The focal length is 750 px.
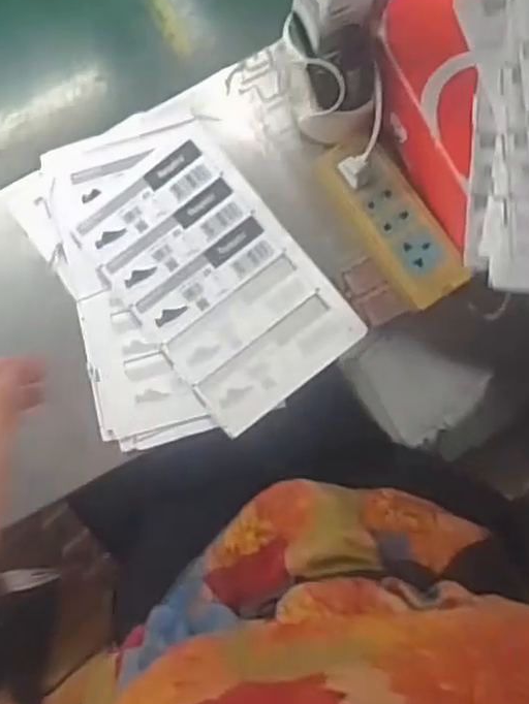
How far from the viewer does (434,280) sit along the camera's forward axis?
63.7cm

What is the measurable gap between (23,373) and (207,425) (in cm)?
23.6

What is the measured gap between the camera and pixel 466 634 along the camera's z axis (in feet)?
0.94

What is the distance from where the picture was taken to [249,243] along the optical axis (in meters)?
0.64

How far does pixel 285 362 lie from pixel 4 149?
0.33 m

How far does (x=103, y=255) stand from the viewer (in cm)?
63.5

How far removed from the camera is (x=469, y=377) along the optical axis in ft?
3.68

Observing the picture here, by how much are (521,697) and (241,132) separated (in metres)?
0.52

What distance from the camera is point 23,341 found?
0.64 metres

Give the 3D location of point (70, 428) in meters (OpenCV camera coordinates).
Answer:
(-0.169, 0.064, 0.643)

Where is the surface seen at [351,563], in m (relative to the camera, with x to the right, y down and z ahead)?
(0.051, 0.128, 0.491)

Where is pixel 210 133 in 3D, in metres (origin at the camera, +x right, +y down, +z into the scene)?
(-0.050, -0.196, 0.650)

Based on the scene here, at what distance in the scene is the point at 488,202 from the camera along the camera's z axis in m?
0.54

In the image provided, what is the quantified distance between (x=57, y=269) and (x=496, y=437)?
714 mm

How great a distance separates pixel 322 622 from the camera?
328 millimetres

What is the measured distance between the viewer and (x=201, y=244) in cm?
63.9
